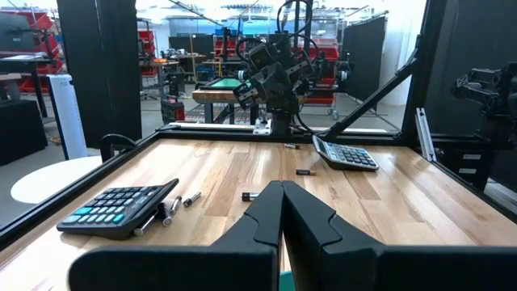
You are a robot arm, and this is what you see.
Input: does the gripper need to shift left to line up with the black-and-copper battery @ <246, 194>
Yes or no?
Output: yes
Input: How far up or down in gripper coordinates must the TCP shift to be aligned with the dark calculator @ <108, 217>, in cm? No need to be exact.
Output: In the gripper's frame, the vertical correction needed to align with the dark calculator @ <108, 217> is 16 centimetres down.
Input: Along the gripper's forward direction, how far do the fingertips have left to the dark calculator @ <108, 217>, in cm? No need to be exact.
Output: About 21 centimetres, forward only.
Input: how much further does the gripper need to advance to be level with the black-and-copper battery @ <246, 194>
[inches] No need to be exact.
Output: The black-and-copper battery @ <246, 194>: 12 inches.
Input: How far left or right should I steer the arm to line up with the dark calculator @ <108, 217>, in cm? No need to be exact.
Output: It comes to 22 centimetres to the left.
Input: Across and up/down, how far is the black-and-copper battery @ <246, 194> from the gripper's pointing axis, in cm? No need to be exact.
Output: It's 4 centimetres to the left and 18 centimetres down.
